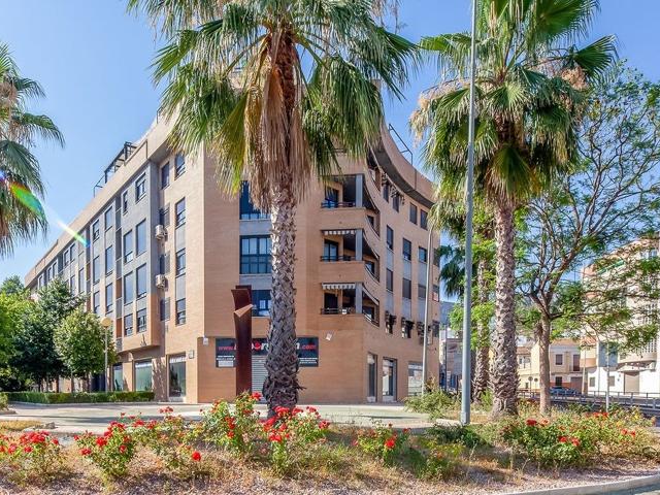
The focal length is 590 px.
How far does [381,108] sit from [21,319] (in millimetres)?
38320

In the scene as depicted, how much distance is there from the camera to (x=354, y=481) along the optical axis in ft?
26.6

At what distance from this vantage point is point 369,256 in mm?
37346

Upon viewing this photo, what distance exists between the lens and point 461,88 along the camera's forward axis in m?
14.9

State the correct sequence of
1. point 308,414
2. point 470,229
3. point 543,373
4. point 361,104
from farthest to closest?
1. point 543,373
2. point 470,229
3. point 361,104
4. point 308,414

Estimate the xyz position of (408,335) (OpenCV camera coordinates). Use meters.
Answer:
(5.88, 6.58, 44.10)

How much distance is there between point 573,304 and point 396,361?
2492cm

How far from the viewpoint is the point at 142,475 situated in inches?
308

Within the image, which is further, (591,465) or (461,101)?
(461,101)

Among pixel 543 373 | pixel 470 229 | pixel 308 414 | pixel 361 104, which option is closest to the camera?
pixel 308 414

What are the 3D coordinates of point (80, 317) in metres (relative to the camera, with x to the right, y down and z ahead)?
(-16.12, 4.50, 38.24)

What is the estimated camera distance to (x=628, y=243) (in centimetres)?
1556

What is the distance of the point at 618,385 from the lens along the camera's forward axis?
5959cm

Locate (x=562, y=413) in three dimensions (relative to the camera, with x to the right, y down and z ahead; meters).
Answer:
(5.66, 4.03, 14.40)

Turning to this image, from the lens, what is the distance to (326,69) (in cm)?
1166

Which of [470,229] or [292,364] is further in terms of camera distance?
[470,229]

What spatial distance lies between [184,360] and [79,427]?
59.6 feet

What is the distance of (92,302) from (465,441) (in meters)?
45.2

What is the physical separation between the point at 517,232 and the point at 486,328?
11.9ft

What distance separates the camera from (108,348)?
39674 millimetres

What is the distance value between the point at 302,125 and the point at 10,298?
1474 inches

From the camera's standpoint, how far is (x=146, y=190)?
38.0 meters

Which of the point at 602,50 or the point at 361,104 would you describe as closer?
the point at 361,104
